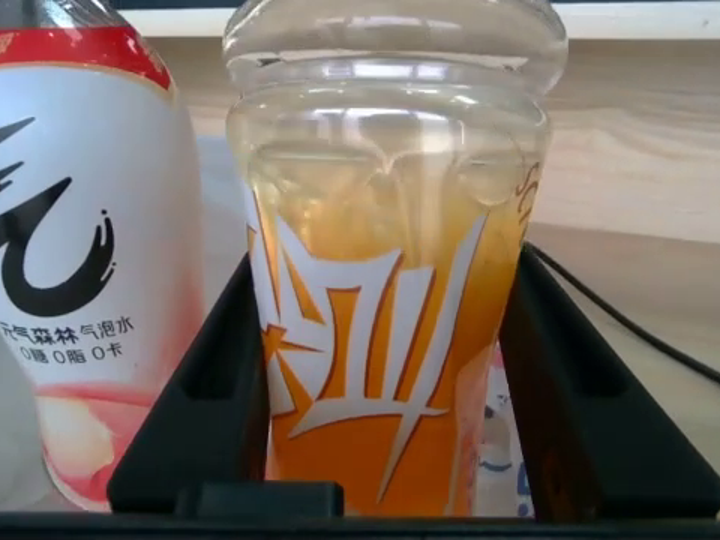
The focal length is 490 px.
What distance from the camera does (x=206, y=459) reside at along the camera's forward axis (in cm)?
6.9

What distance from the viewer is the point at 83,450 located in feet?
0.470

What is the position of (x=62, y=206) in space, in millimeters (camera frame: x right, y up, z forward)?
(-64, 14, 104)

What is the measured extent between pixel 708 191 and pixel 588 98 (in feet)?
0.402

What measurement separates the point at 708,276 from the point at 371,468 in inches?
14.81

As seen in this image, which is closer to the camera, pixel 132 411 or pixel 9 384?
pixel 132 411

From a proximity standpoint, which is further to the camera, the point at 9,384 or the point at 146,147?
the point at 9,384

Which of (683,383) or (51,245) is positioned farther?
(683,383)

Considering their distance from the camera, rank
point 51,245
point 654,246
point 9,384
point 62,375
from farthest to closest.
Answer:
point 654,246 → point 9,384 → point 62,375 → point 51,245

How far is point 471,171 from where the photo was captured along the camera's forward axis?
77mm

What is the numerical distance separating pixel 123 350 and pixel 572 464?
0.359 ft

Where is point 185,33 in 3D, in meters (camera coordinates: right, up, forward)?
(-0.129, 0.173, 0.358)

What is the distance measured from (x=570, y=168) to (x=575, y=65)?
0.082 m

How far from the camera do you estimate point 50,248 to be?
10.8 centimetres

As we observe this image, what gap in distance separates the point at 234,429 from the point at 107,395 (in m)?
0.081

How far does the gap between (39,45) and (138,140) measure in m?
0.025

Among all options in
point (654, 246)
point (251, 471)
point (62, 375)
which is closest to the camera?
point (251, 471)

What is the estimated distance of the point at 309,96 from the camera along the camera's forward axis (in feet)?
0.248

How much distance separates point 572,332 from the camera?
0.092 meters

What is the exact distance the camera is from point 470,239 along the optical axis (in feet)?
0.261

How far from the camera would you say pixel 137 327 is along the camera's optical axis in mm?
128

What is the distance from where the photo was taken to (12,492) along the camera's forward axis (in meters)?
0.188

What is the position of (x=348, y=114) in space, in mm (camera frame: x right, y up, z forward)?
(-2, 23, 73)
